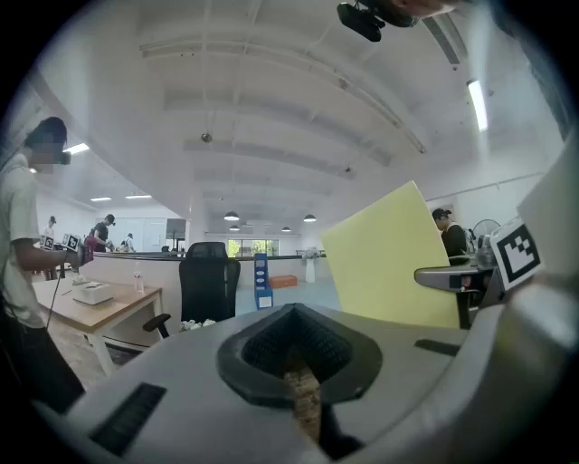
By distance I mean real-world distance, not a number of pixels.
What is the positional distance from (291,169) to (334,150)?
1.417 m

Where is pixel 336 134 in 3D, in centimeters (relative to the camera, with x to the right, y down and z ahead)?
(106.1, -228.7, 267.5)

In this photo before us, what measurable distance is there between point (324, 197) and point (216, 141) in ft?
14.932

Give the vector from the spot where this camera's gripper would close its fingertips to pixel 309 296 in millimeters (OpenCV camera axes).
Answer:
(125, 397, 802)

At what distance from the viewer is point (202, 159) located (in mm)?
3293

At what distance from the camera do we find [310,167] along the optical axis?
388.3 centimetres

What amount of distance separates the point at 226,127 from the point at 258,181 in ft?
7.430

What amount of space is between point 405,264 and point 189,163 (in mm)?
4957

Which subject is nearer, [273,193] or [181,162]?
[181,162]

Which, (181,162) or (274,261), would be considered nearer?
(274,261)

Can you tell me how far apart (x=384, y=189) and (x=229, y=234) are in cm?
633.9

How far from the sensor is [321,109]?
203.6 centimetres

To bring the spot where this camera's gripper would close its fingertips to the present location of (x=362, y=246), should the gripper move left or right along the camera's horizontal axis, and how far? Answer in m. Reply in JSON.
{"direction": "right", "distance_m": 0.136}

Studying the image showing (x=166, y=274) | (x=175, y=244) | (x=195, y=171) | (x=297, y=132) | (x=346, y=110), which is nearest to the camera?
(x=166, y=274)

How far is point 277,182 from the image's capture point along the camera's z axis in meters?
4.752

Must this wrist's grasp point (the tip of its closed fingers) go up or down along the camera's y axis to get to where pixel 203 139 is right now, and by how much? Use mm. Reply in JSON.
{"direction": "up", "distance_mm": 1635}

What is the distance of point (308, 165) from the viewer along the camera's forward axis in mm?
3829

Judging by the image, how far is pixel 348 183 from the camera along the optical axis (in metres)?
4.772

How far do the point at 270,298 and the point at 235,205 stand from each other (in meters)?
5.832

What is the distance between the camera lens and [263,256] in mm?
929

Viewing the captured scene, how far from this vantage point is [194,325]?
0.734 metres

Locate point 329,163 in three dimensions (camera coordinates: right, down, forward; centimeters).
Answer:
(119.7, -216.3, 388.5)

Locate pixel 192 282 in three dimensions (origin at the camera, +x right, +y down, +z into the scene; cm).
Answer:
(-78.8, 39.1, 91.7)

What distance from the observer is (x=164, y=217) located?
4312 millimetres

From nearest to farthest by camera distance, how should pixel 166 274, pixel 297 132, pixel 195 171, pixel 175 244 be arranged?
pixel 166 274
pixel 297 132
pixel 195 171
pixel 175 244

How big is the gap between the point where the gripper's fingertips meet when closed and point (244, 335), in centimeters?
5.9

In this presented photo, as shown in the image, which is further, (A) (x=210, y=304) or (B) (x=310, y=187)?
(B) (x=310, y=187)
